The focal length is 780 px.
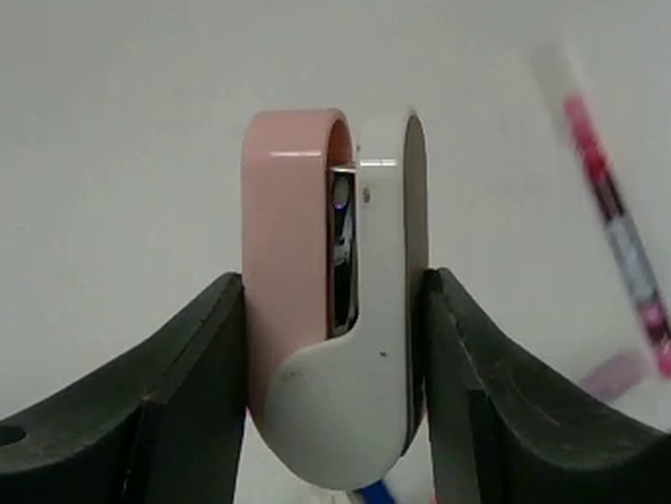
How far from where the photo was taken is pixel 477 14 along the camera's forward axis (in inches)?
13.27

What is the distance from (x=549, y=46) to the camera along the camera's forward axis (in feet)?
1.03

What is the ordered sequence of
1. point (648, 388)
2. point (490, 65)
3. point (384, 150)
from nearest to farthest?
point (384, 150) → point (648, 388) → point (490, 65)

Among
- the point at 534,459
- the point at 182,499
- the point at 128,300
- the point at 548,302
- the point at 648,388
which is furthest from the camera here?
the point at 128,300

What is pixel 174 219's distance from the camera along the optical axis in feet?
1.41

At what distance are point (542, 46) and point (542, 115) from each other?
3.0cm

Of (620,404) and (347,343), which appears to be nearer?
(347,343)

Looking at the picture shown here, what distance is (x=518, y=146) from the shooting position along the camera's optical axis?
319mm

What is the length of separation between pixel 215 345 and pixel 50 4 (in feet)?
1.62

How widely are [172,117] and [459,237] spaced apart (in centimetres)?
19.7

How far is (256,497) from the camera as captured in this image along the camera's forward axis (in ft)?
1.23

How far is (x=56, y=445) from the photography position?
0.237ft

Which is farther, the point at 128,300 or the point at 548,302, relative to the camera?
the point at 128,300

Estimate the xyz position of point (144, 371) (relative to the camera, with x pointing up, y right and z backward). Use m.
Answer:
(-0.014, -0.023, -0.097)

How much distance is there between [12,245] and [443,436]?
0.47 m

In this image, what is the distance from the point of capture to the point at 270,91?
1.317 feet

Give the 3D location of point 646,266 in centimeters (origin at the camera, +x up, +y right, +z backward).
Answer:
(-0.5, 11.4, -28.3)

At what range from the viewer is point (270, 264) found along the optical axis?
0.427 feet

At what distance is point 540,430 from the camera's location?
75mm

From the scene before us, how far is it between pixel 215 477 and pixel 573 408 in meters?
0.05

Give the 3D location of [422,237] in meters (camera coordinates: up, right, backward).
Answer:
(0.003, 0.016, -0.140)

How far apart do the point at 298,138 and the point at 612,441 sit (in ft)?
0.25

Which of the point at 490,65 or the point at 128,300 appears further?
the point at 128,300
